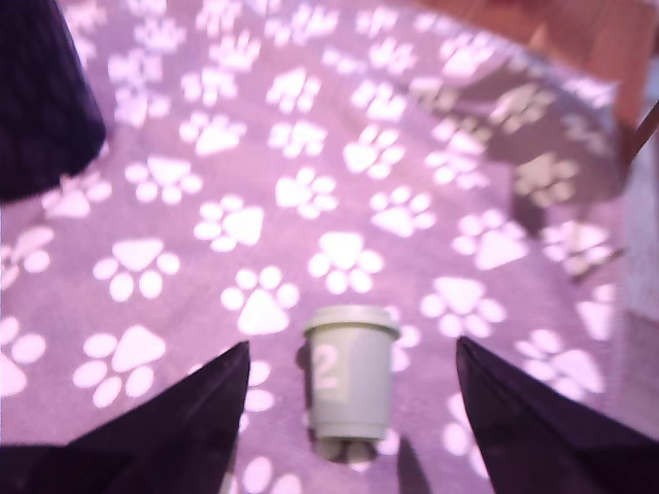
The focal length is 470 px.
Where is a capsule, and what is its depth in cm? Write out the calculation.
Pixel: (350, 389)
Edges: (347, 439), (353, 305)
Apparent span = sqrt((353 - 347)**2 + (439 - 305)**2) = 134 px
Actual span ~ 3.7 cm
Depth = focal length * actual span / apparent span = 470 * 3.7 / 134 = 13.0 cm
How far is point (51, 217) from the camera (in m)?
0.17
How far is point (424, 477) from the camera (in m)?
0.14
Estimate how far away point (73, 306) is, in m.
0.16
